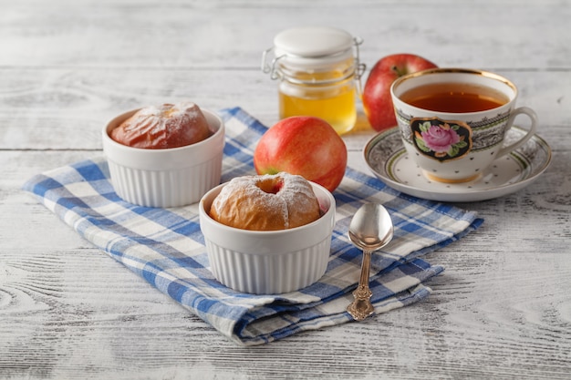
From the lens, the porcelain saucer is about 86.4 centimeters away.
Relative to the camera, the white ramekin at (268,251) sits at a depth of 75.3 centimeters.
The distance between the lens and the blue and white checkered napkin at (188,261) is 81.0 centimeters.
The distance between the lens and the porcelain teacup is 86.4 centimeters.
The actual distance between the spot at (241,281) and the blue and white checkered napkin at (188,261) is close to 5.7 centimeters.
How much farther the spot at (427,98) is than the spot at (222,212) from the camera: 15.1 centimeters.
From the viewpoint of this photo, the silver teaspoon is 80.4 centimeters away.
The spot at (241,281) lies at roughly 76.8 centimeters from the camera.
